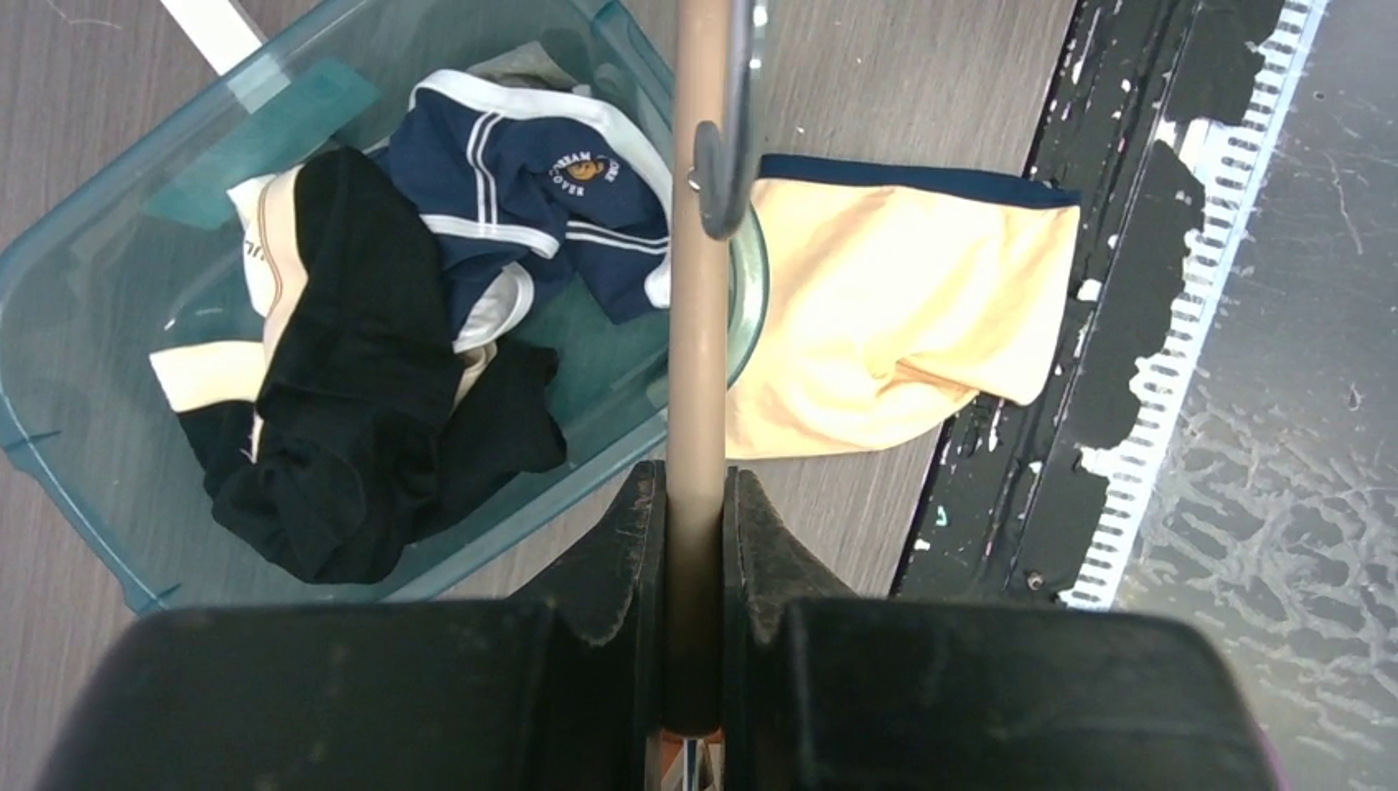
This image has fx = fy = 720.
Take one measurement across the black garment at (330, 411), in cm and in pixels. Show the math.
True size ~ 16.1 cm
Opposite edges: (217, 520), (442, 305)
Apparent size = sqrt((442 - 217)**2 + (520 - 305)**2) = 311 px
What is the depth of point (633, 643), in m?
0.077
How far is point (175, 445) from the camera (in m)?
0.407
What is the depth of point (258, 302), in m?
0.389
